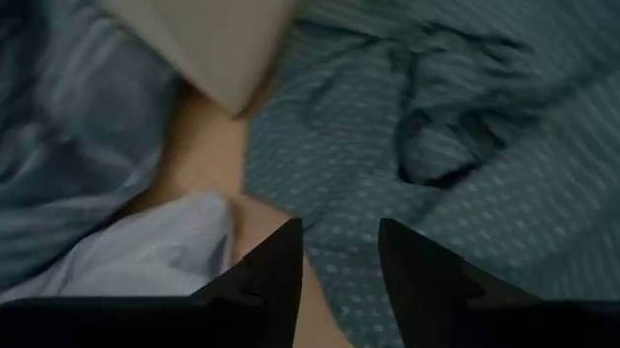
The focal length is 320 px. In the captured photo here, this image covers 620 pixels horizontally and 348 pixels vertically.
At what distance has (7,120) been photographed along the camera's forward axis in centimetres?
21.5

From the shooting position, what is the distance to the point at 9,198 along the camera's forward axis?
0.637 ft

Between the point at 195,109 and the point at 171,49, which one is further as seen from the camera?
the point at 195,109

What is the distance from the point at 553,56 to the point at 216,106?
233 millimetres

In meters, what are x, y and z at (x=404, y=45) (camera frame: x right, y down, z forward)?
(0.059, -0.081, 0.202)

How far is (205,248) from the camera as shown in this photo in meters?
0.204

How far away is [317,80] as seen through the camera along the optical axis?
0.220m

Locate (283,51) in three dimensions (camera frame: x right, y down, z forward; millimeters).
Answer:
(-19, -90, 238)

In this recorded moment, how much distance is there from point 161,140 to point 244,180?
0.072m

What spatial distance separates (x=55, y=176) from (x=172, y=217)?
84 mm

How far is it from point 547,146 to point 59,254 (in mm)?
312

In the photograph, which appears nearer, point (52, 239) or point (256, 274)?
point (256, 274)

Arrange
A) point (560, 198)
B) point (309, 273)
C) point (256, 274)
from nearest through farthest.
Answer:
point (256, 274) → point (560, 198) → point (309, 273)

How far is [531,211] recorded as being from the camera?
16.6 cm

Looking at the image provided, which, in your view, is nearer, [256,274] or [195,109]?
[256,274]

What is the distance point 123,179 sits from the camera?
22.1 centimetres

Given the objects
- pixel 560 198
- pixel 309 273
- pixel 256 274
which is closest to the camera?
pixel 256 274

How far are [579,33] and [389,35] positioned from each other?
108 millimetres

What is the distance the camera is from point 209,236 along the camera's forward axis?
21.0 cm

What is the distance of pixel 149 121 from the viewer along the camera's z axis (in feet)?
0.776

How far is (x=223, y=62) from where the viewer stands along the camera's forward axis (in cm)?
20.8

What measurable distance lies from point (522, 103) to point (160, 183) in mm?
255

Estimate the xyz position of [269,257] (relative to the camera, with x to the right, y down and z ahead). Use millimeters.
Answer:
(-9, 19, 75)
